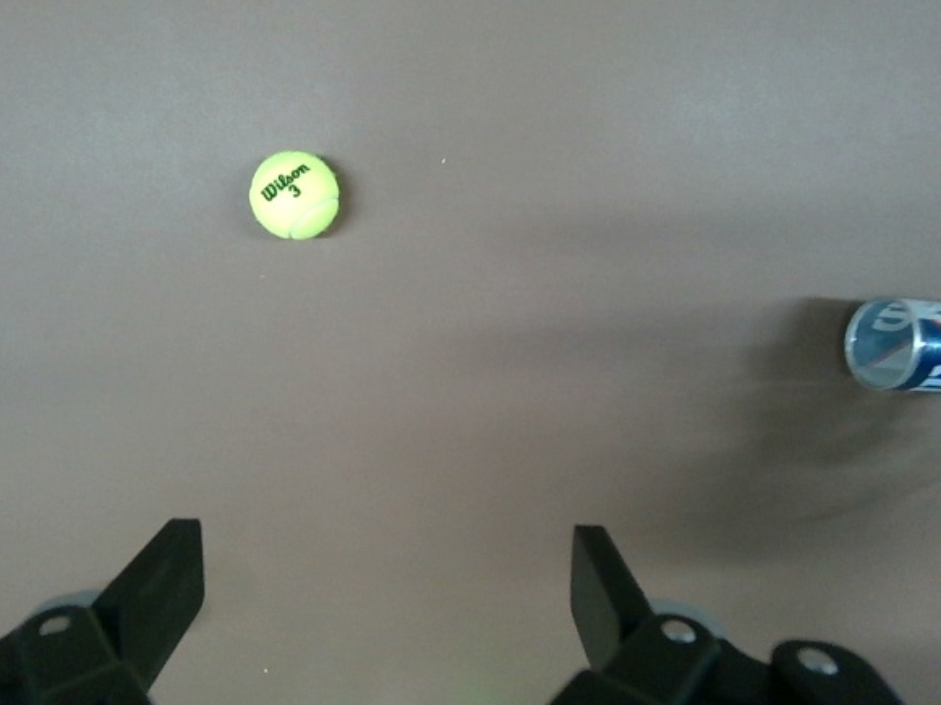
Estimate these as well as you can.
Input: I'm the arm. In my wrist camera, how far is the ball above or below where I'm pointing? In millimetres, please.
Output: 129 up
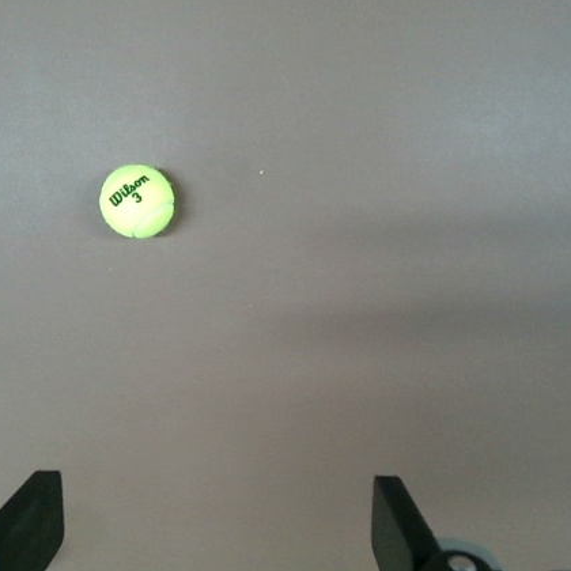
Input: I'm the arm. In my wrist camera, how far is the ball at pixel 137,201 above or below where I'm pointing? In millimetres, please.
Output: 128 up
